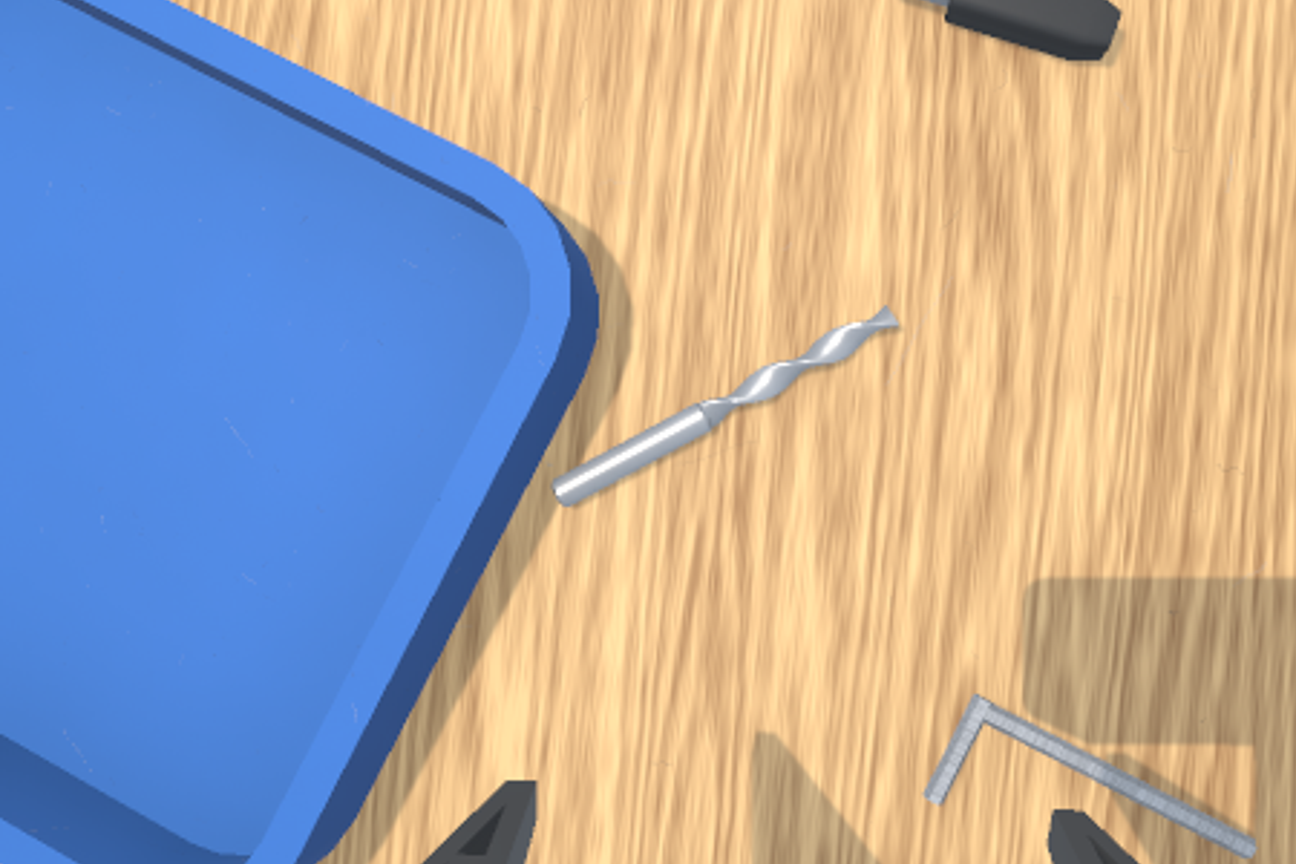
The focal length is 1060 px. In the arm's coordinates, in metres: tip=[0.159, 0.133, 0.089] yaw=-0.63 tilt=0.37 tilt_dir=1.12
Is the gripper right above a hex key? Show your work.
Hex key: at (1081, 764)
Spot straight below the gripper: (799, 682)
Error right in the picture ≈ 0.058 m
Error up in the picture ≈ -0.012 m
Picture right, in the arm's axes = (cos(yaw), sin(yaw)) = (cos(-0.63), sin(-0.63)) = (0.808, -0.589)
Picture up, in the arm's axes = (-sin(yaw), cos(yaw)) = (0.589, 0.808)
Move = error right × picture right + error up × picture up = 0.058 × (0.808, -0.589) + (-0.012) × (0.589, 0.808) = (0.040, -0.044) m
Target = tip + move = (0.159, 0.133) + (0.040, -0.044) = (0.199, 0.089) m
Distance to move = √(0.040² + (-0.044)²) = 0.059 m
Lined up (within 0.02 m)? 0.059 ≥ 0.02, so no
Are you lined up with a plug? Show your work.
Plug: at (1012, 4)
Spot straight below the gripper: (799, 682)
Error right in the picture ≈ 0.035 m
Error up in the picture ≈ 0.143 m
Picture right, in the arm's axes = (cos(yaw), sin(yaw)) = (cos(-0.63), sin(-0.63)) = (0.808, -0.589)
Picture up, in the arm's axes = (-sin(yaw), cos(yaw)) = (0.589, 0.808)
Move = error right × picture right + error up × picture up = 0.035 × (0.808, -0.589) + 0.143 × (0.589, 0.808) = (0.113, 0.095) m
Target = tip + move = (0.159, 0.133) + (0.113, 0.095) = (0.272, 0.228) m
Distance to move = √(0.113² + 0.095²) = 0.148 m
Lined up (within 0.02 m)? 0.148 ≥ 0.02, so no
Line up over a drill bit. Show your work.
Drill bit: at (709, 413)
Spot straight below the gripper: (799, 682)
Error right in the picture ≈ -0.023 m
Error up in the picture ≈ 0.057 m
Picture right, in the arm's axes = (cos(yaw), sin(yaw)) = (cos(-0.63), sin(-0.63)) = (0.808, -0.589)
Picture up, in the arm's axes = (-sin(yaw), cos(yaw)) = (0.589, 0.808)
Move = error right × picture right + error up × picture up = -0.023 × (0.808, -0.589) + 0.057 × (0.589, 0.808) = (0.015, 0.060) m
Target = tip + move = (0.159, 0.133) + (0.015, 0.060) = (0.174, 0.193) m
Distance to move = √(0.015² + 0.060²) = 0.062 m
Lined up already (within 0.02 m)? 0.062 ≥ 0.02, so no
